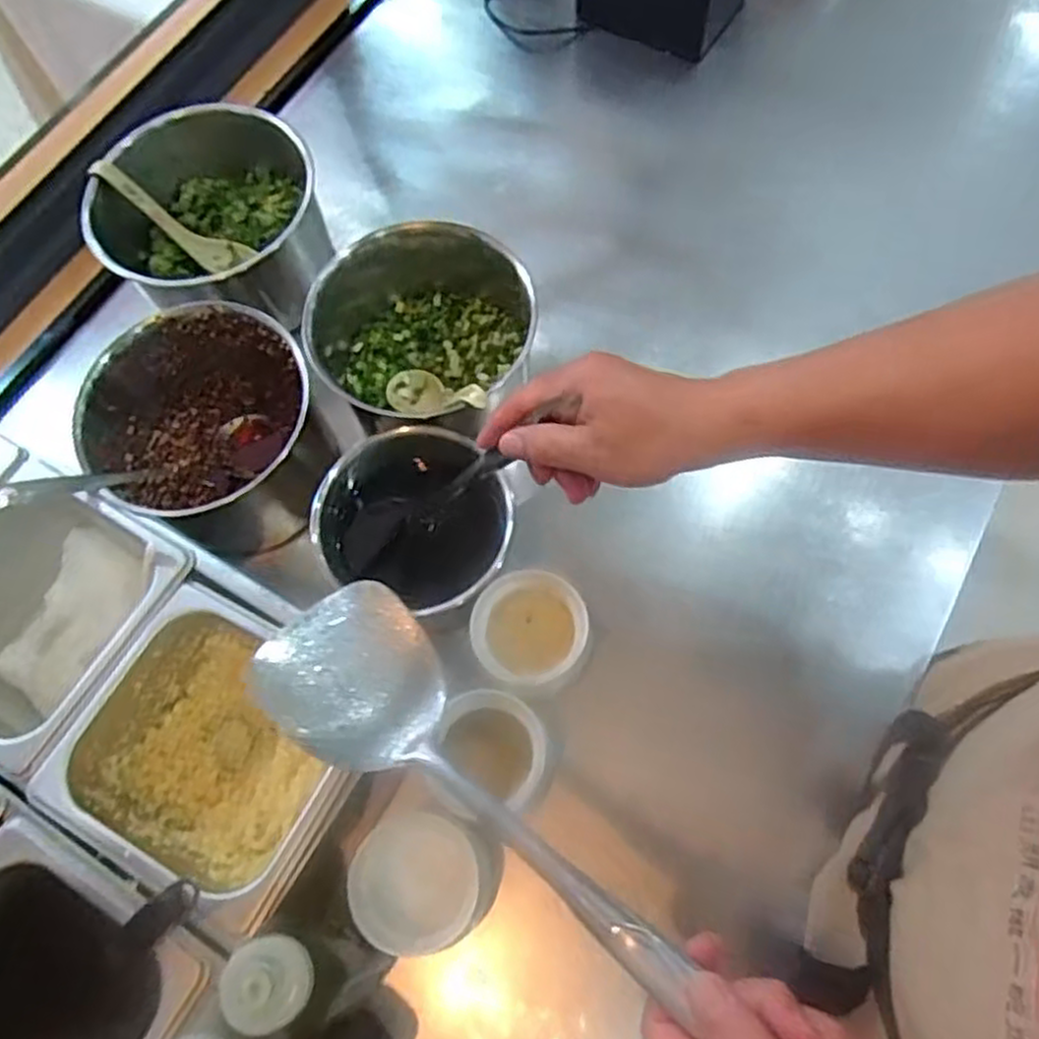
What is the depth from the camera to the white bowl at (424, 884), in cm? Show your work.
Edges: (345, 884), (499, 884)
Actual span across the line of sight ≈ 10.2 cm
Span in the image = 499 - 345 = 154 px
Focal length ≈ 780 px
Distance = focal length · actual span / span in the image = 780 · 10.2 / 154 = 51.7 cm
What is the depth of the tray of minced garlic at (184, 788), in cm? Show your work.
Edges: (274, 626), (107, 859)
Actual span across the line of sight ≈ 18.9 cm
Span in the image = √((274 - 107)² + (859 - 626)²) = 287 px
Distance = focal length · actual span / span in the image = 780 · 18.9 / 287 = 51.4 cm
